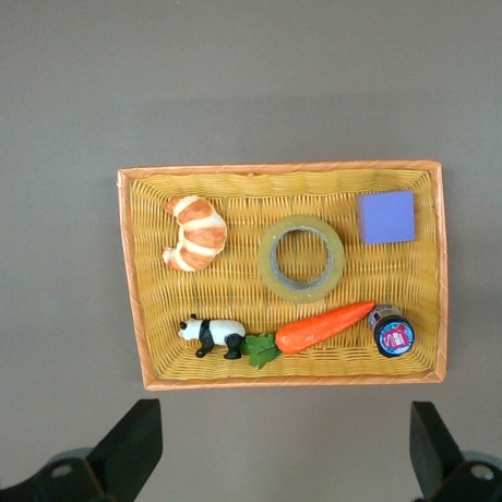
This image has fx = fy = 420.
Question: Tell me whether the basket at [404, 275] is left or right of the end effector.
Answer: right

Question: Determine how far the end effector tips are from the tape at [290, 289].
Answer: 385 millimeters

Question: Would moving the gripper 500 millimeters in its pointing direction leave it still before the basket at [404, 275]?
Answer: no

